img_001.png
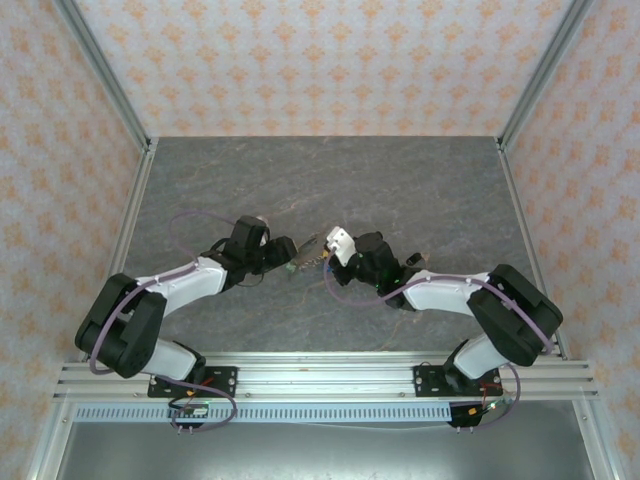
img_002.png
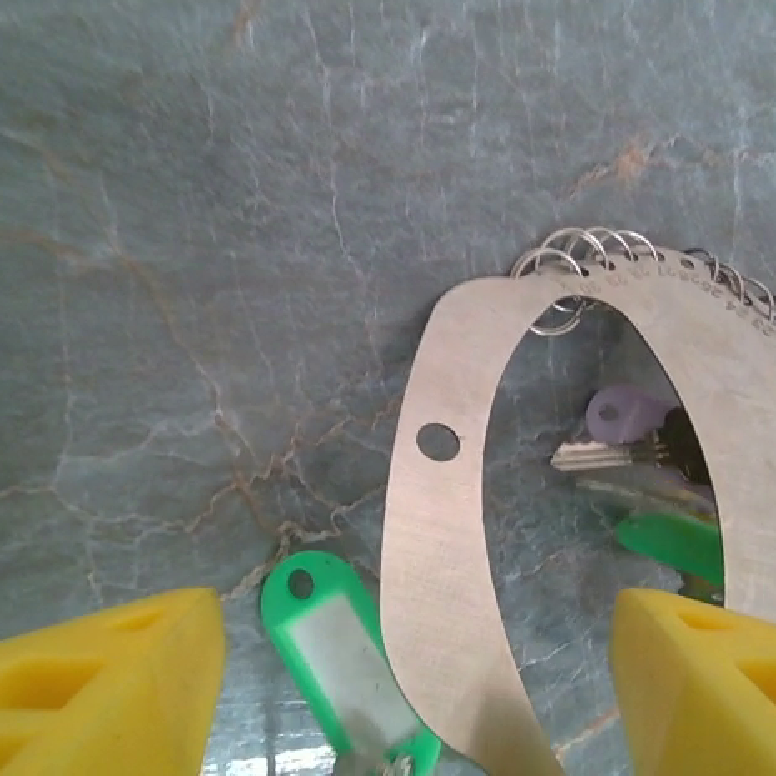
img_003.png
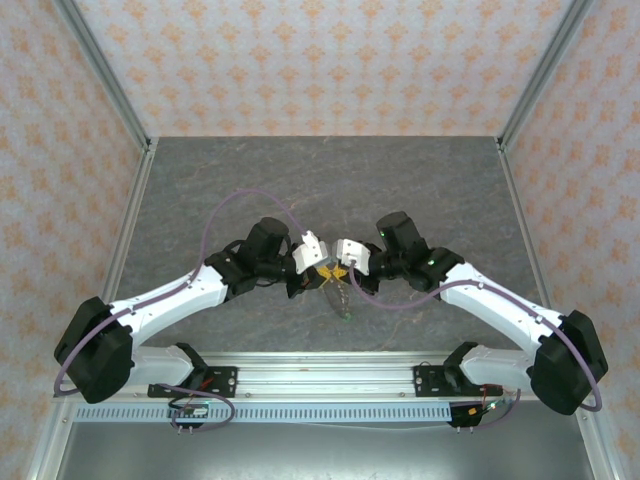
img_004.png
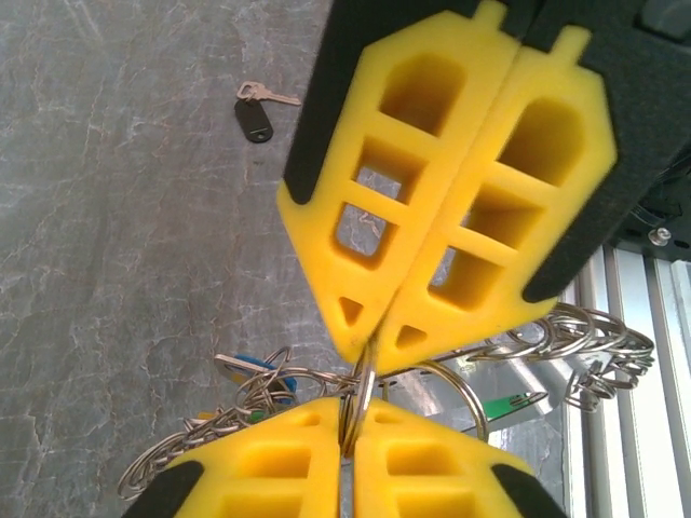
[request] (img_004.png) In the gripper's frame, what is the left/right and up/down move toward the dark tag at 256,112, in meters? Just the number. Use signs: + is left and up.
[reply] (0.073, 0.030)
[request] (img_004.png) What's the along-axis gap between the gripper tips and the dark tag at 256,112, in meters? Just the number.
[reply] 0.289
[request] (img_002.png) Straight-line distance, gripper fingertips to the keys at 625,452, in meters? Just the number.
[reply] 0.115
